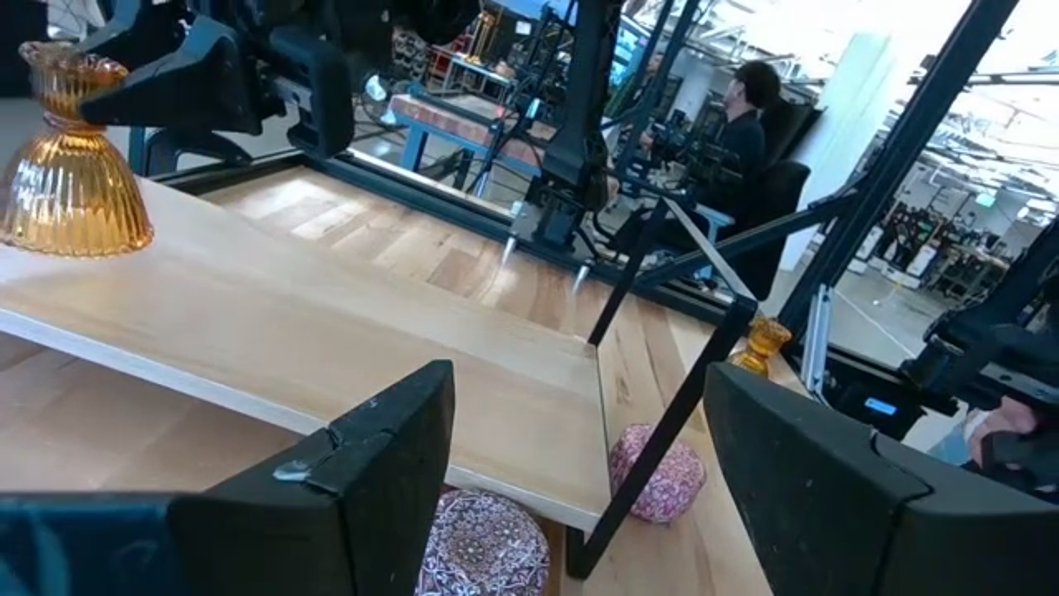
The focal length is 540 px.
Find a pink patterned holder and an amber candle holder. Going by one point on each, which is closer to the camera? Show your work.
Pink patterned holder: at (679, 479), depth ≈ 33.8 cm
Amber candle holder: at (71, 201), depth ≈ 26.7 cm
Compare the depths: 26.7 < 33.8
Closer: amber candle holder
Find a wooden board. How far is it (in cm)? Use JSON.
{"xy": [262, 325], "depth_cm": 30.6}
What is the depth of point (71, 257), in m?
0.273
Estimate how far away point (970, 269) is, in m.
3.297
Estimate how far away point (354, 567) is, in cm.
6.2
